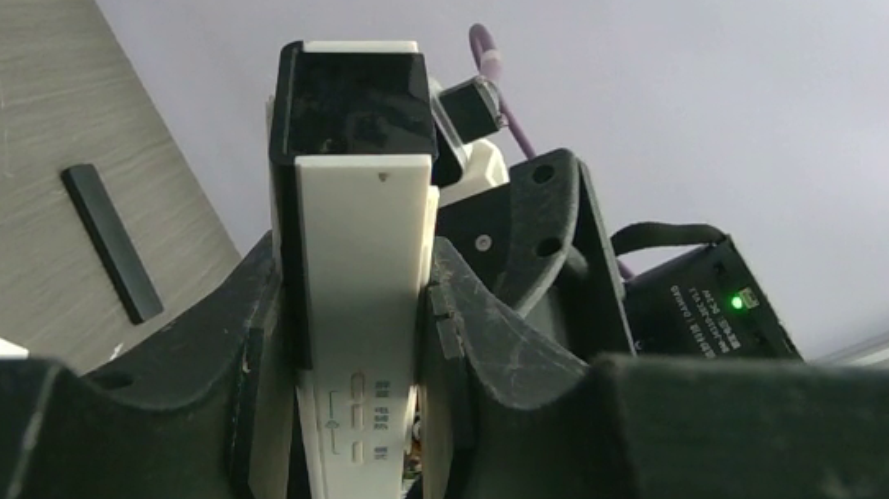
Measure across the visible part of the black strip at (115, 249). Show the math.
True size ≈ 14.9 cm
Opposite edges: (74, 167), (149, 318)
Size in pixels = sqrt((149 - 74)^2 + (318 - 167)^2) = 169 px
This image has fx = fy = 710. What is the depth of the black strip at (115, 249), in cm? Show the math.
Depth = focal length * true size / size in pixels = 710 * 14.9 / 169 = 62.6 cm
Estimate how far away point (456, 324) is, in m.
0.093
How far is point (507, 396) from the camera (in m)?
0.064
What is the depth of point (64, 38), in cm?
72.6
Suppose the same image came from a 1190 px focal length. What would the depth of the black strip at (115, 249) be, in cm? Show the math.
Depth = focal length * true size / size in pixels = 1190 * 14.9 / 169 = 104.9 cm
